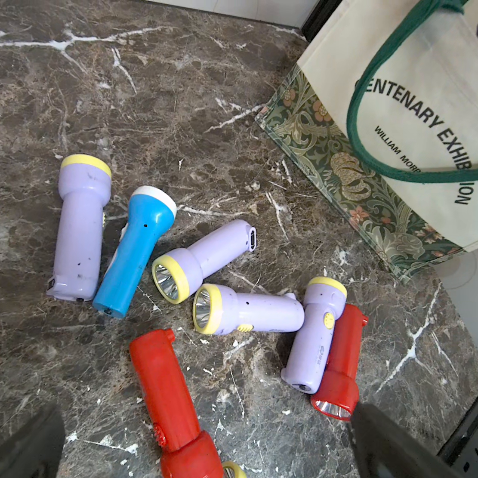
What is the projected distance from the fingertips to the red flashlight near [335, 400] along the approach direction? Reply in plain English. The remaining forward travel before the fingers are even with the red flashlight near [335, 400] is 136 mm.
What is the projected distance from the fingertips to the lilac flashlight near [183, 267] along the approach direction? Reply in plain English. The remaining forward travel before the fingers are even with the lilac flashlight near [183, 267] is 169 mm.
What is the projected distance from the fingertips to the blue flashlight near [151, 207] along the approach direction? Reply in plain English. The remaining forward travel before the fingers are even with the blue flashlight near [151, 207] is 200 mm.
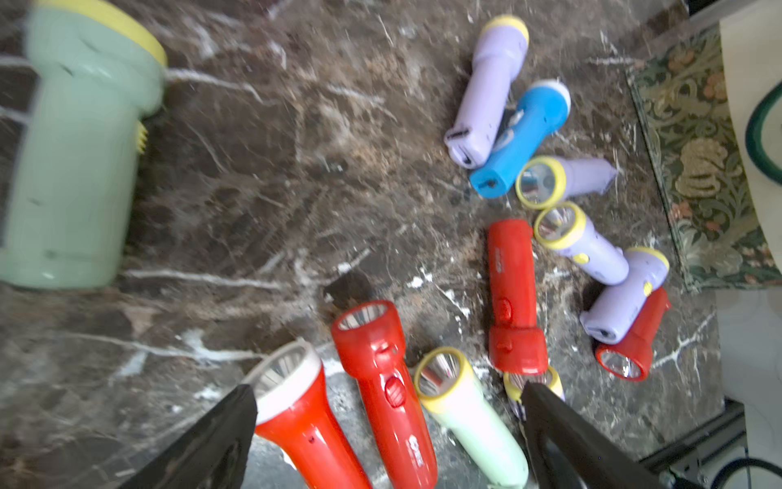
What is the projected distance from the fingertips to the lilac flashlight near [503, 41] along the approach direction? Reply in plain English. The remaining forward travel before the fingers are even with the lilac flashlight near [503, 41] is 219 mm.
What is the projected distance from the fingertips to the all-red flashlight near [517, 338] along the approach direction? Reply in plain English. The remaining forward travel before the fingers are even with the all-red flashlight near [517, 338] is 103 mm.
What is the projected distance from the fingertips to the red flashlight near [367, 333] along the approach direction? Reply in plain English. The remaining forward travel before the fingers are even with the red flashlight near [367, 333] is 61 mm.
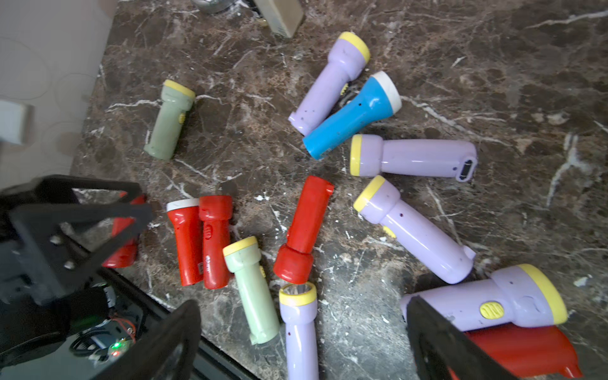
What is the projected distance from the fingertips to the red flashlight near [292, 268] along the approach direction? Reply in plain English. The remaining forward travel before the fingers are even with the red flashlight near [292, 268] is 119 mm.
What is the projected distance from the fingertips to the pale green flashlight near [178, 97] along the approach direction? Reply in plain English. The remaining forward travel before the fingers are even with the pale green flashlight near [178, 97] is 306 mm.
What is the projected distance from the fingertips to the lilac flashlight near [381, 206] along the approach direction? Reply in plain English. The remaining forward travel before the fingers are even with the lilac flashlight near [381, 206] is 127 mm.
